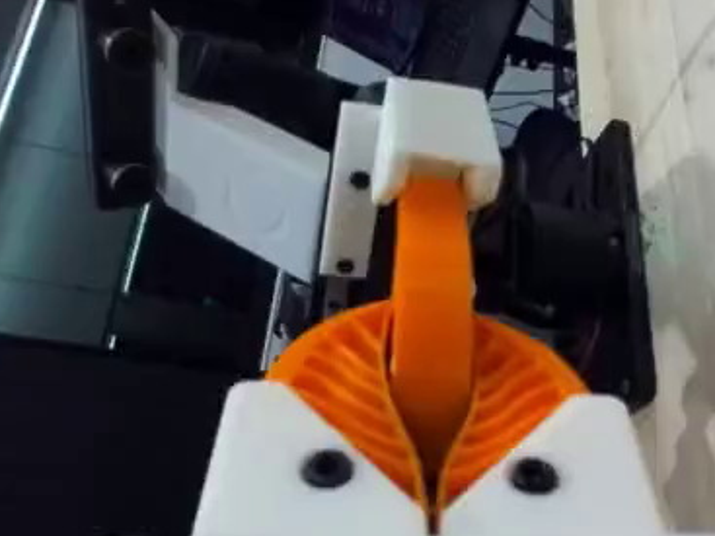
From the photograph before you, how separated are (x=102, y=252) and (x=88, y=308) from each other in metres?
0.28

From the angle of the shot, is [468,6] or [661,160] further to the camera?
[468,6]

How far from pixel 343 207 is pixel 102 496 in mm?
1657

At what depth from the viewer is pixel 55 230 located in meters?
3.43

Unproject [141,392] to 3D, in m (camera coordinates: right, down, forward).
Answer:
(-0.538, 0.313, 1.832)

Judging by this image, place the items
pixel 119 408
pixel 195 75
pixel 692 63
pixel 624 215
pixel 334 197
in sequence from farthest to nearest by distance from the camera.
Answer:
pixel 119 408 → pixel 624 215 → pixel 692 63 → pixel 195 75 → pixel 334 197

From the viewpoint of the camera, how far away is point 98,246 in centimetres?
349.8

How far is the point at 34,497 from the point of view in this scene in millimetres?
1675

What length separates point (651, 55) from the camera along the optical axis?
1.479 ft

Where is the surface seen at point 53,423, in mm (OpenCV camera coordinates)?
(-713, 368, 1741)

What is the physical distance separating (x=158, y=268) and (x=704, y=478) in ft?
11.26

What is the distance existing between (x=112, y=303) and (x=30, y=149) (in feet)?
2.75

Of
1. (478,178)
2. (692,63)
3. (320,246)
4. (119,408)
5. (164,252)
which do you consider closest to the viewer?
(478,178)

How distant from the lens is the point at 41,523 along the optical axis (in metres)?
1.66

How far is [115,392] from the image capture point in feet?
5.94

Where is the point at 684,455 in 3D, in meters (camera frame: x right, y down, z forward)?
(0.162, 0.093, 0.340)

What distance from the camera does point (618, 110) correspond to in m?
0.48

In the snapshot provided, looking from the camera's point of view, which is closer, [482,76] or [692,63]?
[692,63]

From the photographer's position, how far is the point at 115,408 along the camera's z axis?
5.898 ft

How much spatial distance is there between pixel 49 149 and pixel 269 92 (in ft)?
11.63

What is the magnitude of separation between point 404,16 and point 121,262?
264.2 centimetres

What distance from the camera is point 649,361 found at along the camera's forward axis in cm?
38.4

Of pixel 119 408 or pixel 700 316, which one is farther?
pixel 119 408
